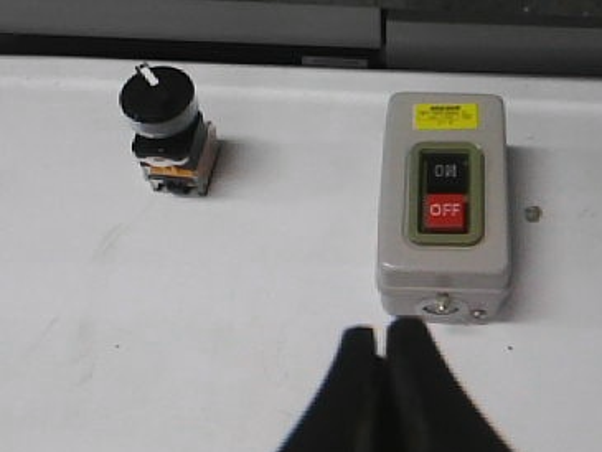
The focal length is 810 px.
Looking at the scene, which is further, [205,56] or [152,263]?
[205,56]

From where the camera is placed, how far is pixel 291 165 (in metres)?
0.44

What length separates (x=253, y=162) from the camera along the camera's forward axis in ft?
1.44

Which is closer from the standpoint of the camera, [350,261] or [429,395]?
[429,395]

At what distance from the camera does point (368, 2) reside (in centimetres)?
41.0

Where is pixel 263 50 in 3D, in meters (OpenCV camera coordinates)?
(-0.023, -0.104, 0.480)

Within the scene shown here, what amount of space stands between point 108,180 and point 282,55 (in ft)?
0.41

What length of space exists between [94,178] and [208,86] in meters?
0.08

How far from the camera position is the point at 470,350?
37.3 centimetres

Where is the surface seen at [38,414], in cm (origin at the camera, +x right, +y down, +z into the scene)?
(-11.4, 8.2, 38.1)

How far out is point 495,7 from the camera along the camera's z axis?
0.40 metres

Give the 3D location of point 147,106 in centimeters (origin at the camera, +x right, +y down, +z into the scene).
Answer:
(-7.1, -5.6, 38.2)

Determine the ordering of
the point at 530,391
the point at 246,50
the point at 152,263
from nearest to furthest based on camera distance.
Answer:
the point at 530,391, the point at 152,263, the point at 246,50

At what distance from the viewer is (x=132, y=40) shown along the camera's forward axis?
49.1 centimetres

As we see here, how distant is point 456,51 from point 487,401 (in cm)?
19.8

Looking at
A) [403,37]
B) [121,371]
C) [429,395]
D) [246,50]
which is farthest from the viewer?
[246,50]

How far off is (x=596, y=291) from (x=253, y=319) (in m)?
0.16

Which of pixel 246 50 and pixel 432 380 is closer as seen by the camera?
pixel 432 380

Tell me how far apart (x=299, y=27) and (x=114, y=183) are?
0.438ft

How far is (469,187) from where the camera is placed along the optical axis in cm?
35.6

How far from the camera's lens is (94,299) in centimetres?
40.8

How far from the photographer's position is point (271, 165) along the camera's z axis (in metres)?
0.44
